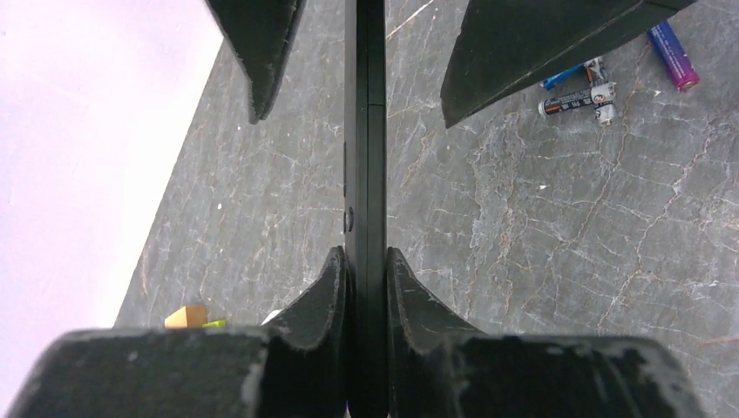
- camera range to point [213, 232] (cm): 46
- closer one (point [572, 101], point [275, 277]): point [572, 101]
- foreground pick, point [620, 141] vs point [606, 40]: point [606, 40]
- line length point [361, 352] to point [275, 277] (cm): 29
